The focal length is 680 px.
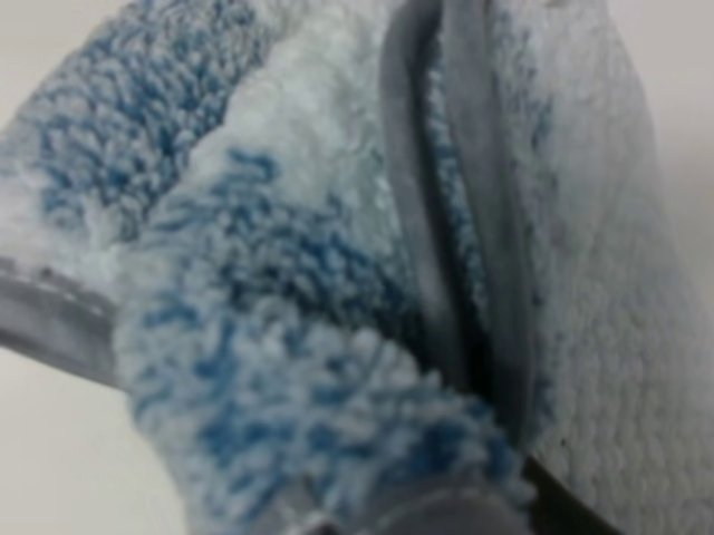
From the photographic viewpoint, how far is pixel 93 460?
0.727 ft

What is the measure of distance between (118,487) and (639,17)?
0.819 ft

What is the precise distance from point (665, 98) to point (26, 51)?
0.226 meters

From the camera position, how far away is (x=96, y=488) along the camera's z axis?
222mm

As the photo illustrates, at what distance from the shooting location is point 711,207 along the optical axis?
0.856 feet

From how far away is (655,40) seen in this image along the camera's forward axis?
258 millimetres

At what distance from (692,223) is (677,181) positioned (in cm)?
1.7

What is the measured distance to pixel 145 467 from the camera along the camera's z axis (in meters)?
0.225

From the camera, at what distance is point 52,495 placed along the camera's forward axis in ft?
0.719

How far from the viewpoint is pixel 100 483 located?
8.74 inches

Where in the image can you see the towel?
(280, 280)

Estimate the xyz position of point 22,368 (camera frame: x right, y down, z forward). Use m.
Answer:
(-0.105, 0.033, 0.217)

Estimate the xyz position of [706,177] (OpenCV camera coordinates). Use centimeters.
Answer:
(13.4, -3.3, 26.2)

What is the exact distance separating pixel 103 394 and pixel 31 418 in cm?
2.2

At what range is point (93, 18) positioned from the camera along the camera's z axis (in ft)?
0.725
